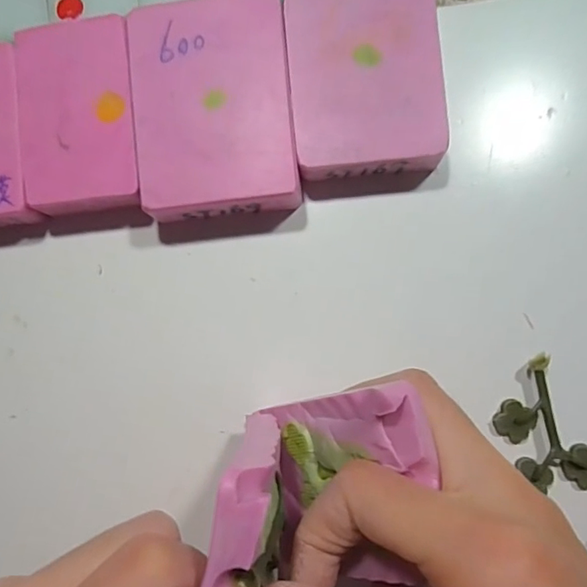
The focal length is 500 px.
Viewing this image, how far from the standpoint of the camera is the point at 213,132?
179 mm

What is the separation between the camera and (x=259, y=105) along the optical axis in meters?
0.180

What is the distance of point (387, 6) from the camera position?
7.03 inches

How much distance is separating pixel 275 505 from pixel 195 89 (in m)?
0.143

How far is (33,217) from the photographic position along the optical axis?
19.1 centimetres

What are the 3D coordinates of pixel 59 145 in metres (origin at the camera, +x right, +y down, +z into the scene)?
(-0.087, -0.055, 0.185)

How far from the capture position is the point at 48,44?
187 mm

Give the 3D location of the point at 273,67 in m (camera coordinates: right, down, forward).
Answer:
(-0.007, -0.081, 0.182)

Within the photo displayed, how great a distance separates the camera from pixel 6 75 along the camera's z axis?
0.623 feet

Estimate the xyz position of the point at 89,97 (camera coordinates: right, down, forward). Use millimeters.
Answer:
(-75, -72, 185)

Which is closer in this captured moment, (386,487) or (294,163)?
(386,487)

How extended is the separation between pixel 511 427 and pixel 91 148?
0.184m

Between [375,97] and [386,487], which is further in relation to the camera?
[375,97]

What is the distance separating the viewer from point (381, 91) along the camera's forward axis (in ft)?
0.582

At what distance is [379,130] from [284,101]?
3.6 centimetres

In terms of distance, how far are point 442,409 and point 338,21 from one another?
137mm

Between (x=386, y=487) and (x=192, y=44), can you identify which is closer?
(x=386, y=487)

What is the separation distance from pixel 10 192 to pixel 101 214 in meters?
0.033

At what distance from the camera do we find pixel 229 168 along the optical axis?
17.8cm

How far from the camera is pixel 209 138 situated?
179mm
